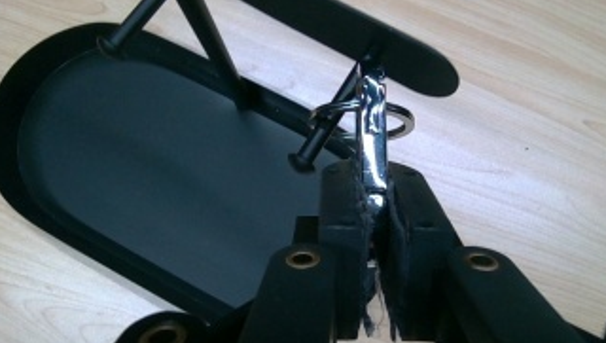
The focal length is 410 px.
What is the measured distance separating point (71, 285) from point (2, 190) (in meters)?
0.078

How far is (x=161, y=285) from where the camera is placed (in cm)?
29.3

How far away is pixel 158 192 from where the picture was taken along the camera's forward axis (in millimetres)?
309

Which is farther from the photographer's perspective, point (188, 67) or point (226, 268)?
point (188, 67)

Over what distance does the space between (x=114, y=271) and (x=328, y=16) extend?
25.7 centimetres

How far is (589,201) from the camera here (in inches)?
11.34

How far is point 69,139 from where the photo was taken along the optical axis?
32.2 cm

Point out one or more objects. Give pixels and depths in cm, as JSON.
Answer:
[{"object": "metal clip", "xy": [372, 135], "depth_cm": 8.8}]

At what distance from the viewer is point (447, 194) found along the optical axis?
29.6 centimetres

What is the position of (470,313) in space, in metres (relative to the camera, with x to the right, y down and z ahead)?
(0.026, 0.022, 0.061)

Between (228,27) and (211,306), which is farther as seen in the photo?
(228,27)

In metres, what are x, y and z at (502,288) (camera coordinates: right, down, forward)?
(0.032, 0.019, 0.063)

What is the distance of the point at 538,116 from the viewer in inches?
11.97

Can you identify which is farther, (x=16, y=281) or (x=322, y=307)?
(x=16, y=281)

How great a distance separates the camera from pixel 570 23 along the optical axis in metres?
0.319

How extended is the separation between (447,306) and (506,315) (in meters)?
0.015

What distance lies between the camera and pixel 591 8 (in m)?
0.321

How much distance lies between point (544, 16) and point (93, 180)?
374 millimetres
